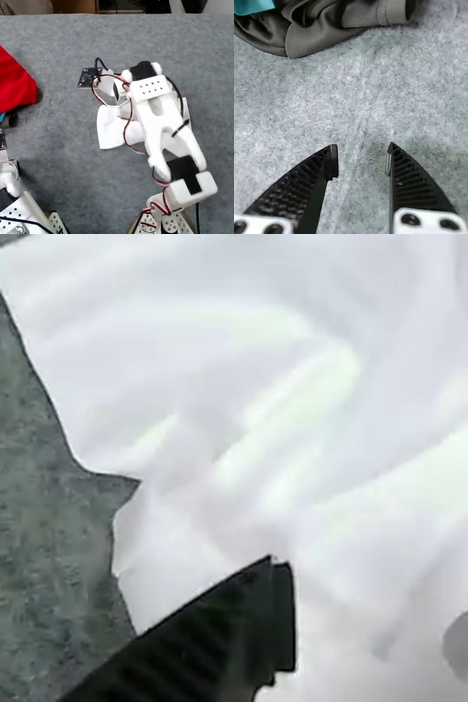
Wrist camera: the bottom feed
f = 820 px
Taking depth into account, pixel 381,355 and pixel 179,636 are eight centimetres apart.
Taking depth into account, the crumpled white shirt near 312,396 and pixel 58,434 are six centimetres apart.
Taking depth into account, pixel 112,675 and pixel 6,299 are ten centimetres apart.
The distance from the camera to the crumpled white shirt near 312,396 is seventeen centimetres.
